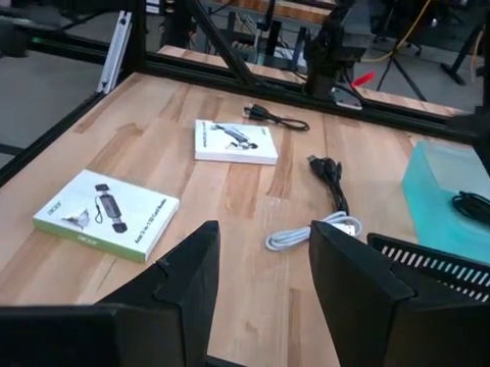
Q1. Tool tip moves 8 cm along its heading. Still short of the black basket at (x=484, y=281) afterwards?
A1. Yes.

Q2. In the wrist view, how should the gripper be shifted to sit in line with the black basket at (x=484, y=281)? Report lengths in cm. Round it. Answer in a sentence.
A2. For the TCP to aim directly at the black basket at (x=484, y=281), the required in-plane correction is 22 cm right and 14 cm down.

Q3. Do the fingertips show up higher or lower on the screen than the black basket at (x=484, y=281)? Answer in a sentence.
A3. The fingertips are higher in the image.

